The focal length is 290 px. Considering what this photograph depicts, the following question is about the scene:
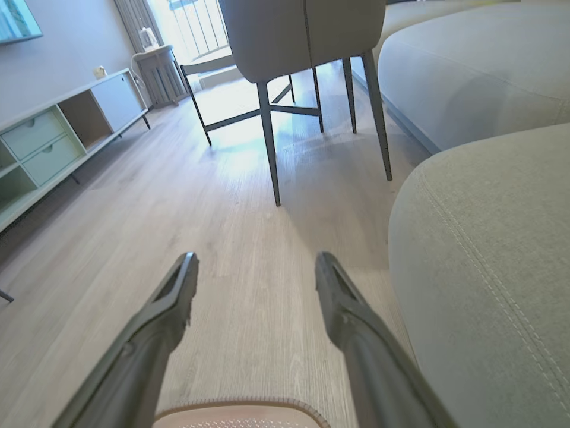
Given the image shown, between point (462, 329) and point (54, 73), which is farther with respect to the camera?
point (54, 73)

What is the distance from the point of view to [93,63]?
2546 millimetres

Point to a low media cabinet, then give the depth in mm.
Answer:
[17, 160], 1322 mm

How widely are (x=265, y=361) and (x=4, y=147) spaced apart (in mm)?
1620

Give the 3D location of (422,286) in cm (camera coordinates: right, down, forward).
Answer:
(16.7, 8.9, 37.8)

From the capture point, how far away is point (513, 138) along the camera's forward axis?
0.403 m

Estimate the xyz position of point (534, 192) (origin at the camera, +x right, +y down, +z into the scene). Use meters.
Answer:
(0.241, -0.021, 0.307)

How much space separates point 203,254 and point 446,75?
0.864 meters

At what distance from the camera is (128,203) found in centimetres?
145.0

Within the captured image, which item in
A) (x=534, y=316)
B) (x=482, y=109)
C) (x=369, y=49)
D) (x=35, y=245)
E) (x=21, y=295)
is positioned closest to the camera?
(x=534, y=316)

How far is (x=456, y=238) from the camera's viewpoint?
31.9cm

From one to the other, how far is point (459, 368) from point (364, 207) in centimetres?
67.6

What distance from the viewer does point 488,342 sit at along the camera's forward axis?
25.3 cm

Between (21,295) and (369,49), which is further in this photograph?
(21,295)

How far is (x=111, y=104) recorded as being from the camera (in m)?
2.090

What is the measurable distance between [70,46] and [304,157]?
2.466 metres

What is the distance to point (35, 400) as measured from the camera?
642mm

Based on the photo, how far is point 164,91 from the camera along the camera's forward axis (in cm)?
338.9
